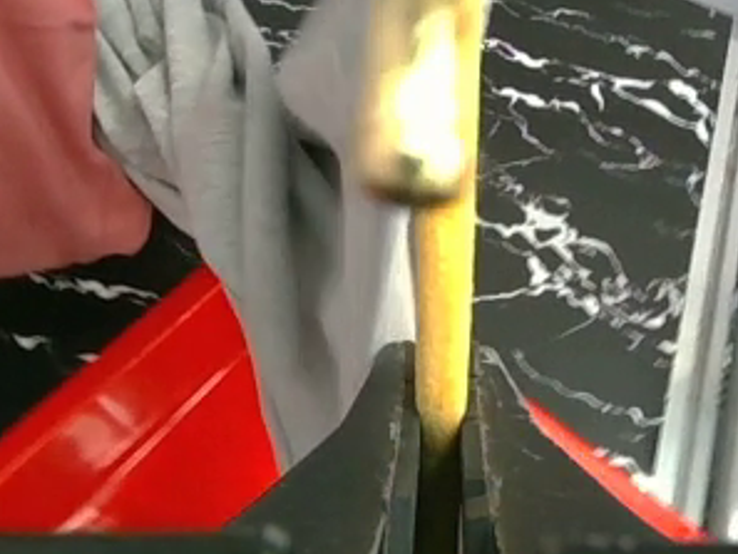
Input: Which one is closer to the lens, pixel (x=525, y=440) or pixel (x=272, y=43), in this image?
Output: Pixel (x=525, y=440)
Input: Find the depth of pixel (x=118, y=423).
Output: 16.8 inches
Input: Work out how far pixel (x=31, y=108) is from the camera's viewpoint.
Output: 13.6 inches
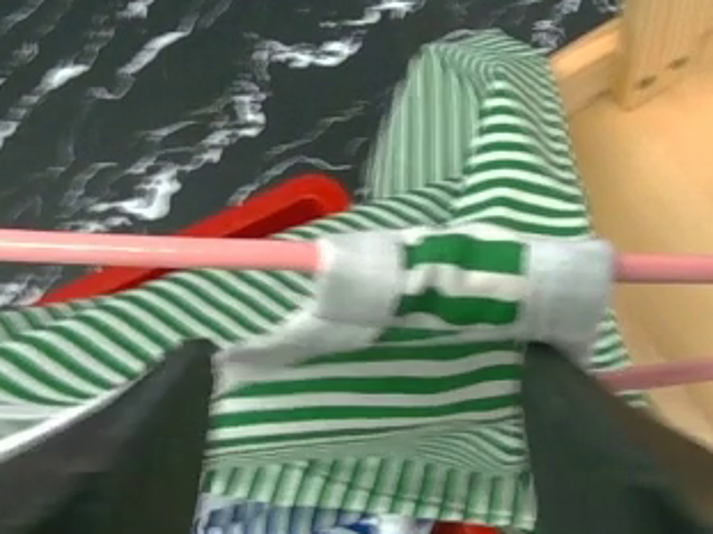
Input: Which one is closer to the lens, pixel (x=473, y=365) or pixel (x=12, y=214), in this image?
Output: Pixel (x=473, y=365)
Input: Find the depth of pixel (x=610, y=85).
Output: 20.2 inches
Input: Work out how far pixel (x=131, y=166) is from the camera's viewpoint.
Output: 23.1 inches
